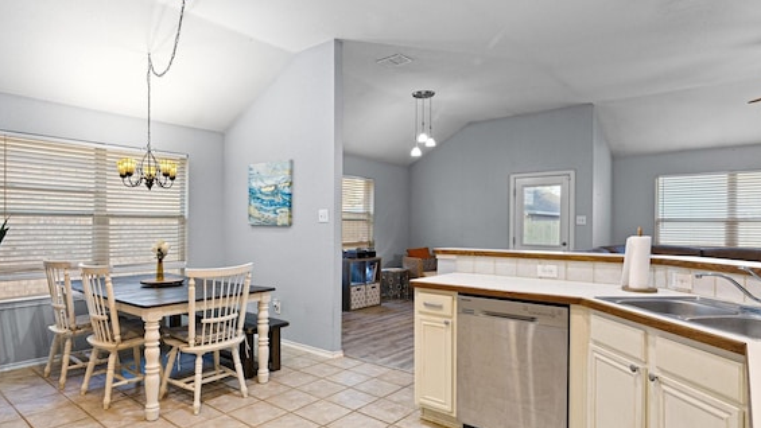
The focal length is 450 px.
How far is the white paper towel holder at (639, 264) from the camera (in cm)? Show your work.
Edges: (639, 227), (645, 292)
Actual size ≈ 34.4 cm
Size in pixels = √((645 − 639)² + (292 − 227)²) = 65 px
Distance = focal length × actual size ÷ size in pixels = 450 × 34.4 ÷ 65 = 238.2 cm
